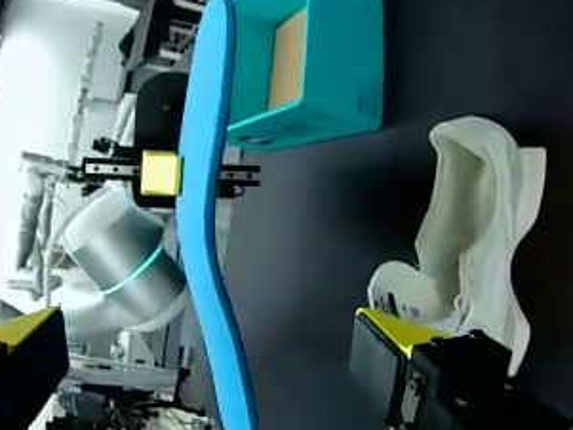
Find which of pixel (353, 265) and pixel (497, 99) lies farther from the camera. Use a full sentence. Out of pixel (353, 265) and pixel (497, 99), the one further from the camera is pixel (353, 265).
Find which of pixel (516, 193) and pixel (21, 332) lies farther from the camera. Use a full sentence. Out of pixel (516, 193) and pixel (21, 332), the one further from the camera is pixel (516, 193).
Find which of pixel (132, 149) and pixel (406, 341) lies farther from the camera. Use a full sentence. Out of pixel (132, 149) and pixel (406, 341), the one further from the camera is pixel (132, 149).
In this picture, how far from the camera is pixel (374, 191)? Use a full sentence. Pixel (374, 191) is at a depth of 0.548 metres.
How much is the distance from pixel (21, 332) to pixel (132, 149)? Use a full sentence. The estimated distance from pixel (132, 149) to pixel (21, 332) is 0.241 metres.
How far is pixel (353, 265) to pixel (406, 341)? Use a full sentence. The 3D distance between pixel (353, 265) and pixel (406, 341) comes to 0.485 metres.
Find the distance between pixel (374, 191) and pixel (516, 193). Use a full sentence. The direct distance between pixel (374, 191) and pixel (516, 193) works out to 0.248 metres.
